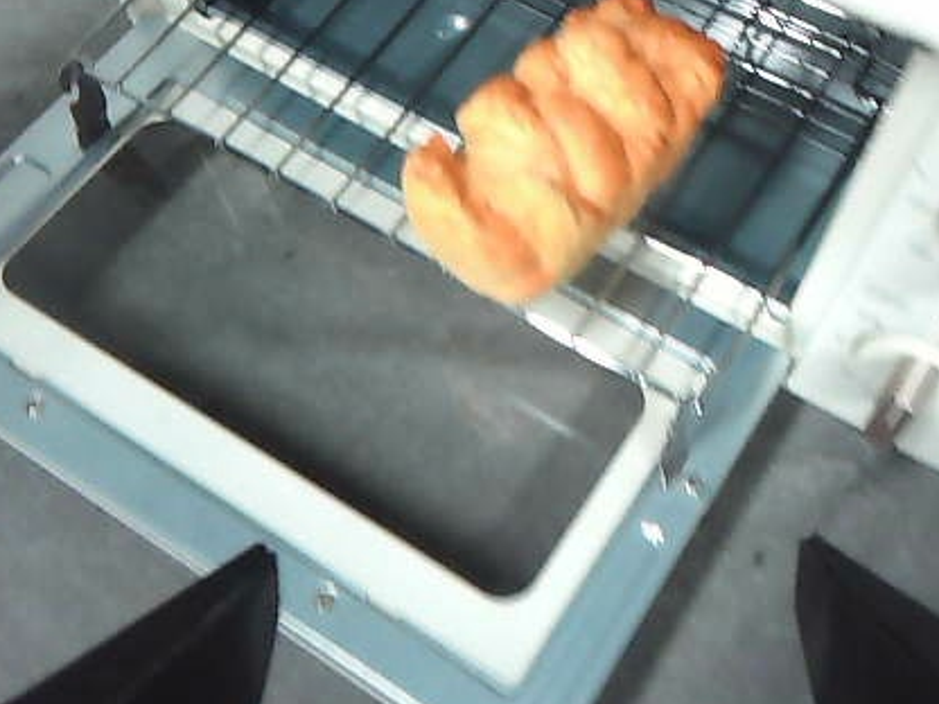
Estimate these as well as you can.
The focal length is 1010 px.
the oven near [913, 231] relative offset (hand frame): right 9.2cm, up 0.5cm, forward 13.7cm
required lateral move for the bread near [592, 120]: right
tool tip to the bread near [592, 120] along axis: 18.9cm
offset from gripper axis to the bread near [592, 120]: right 1.7cm, up 2.3cm
